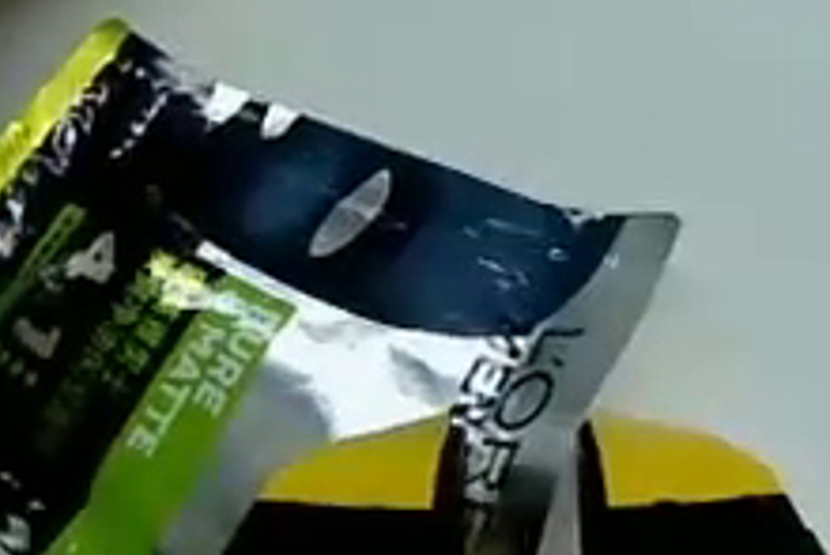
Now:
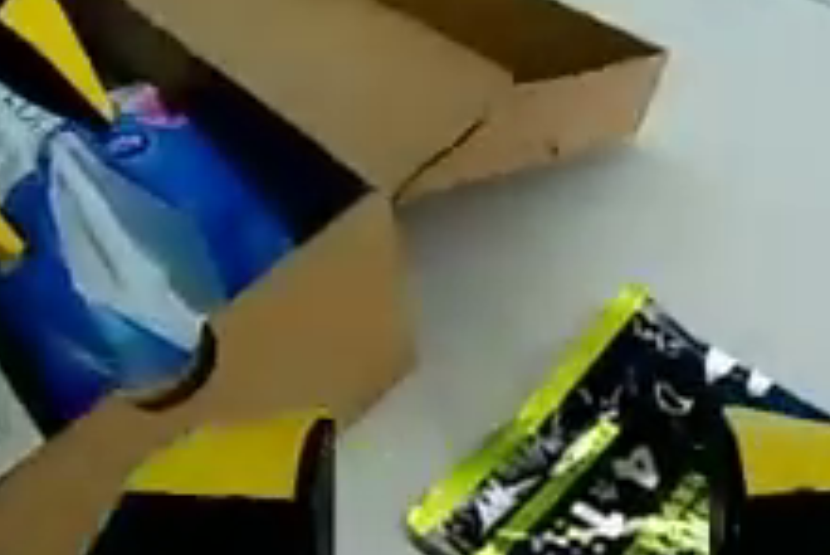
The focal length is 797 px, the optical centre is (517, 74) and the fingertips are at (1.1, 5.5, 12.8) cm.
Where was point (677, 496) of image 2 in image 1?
[133, 292]
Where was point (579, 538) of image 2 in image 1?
[11, 366]
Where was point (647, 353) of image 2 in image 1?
[126, 106]
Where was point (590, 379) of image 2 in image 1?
[50, 151]
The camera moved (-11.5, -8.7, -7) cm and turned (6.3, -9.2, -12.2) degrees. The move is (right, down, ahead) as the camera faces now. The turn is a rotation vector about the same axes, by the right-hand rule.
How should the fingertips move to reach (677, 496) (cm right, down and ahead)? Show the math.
In image 1: (133, 292)
Lens distortion: too large to triangulate
Estimated depth ~ 22.4 cm
Right of the camera ~ 5.1 cm
Down from the camera ~ 13.4 cm
Offset = (right, down, depth) - fingertips = (5.1, 13.4, 22.4) - (1.1, 5.5, 12.8) = (4.0, 7.9, 9.6) cm
Between the fingers? no
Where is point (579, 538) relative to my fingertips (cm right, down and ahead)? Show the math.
In image 1: (11, 366)
Lens distortion: too large to triangulate
Estimated depth ~ 21.4 cm
Right of the camera ~ 1.9 cm
Down from the camera ~ 14.2 cm
Offset = (right, down, depth) - fingertips = (1.9, 14.2, 21.4) - (1.1, 5.5, 12.8) = (0.8, 8.7, 8.6) cm
Between the fingers? no
